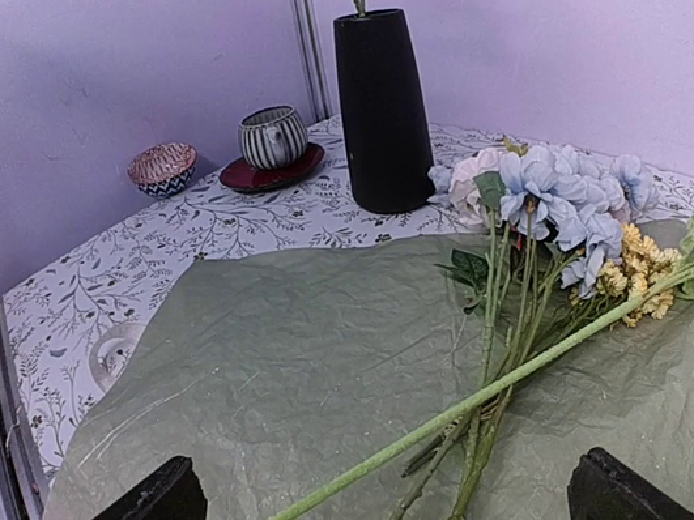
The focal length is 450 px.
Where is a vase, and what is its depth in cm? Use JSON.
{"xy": [380, 94], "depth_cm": 41.5}
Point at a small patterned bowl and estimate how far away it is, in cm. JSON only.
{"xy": [162, 170], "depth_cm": 62.9}
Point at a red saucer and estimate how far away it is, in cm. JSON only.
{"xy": [238, 177], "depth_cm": 61.5}
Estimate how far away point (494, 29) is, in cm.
57.2
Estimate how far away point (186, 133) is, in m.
0.701
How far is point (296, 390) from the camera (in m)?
0.290
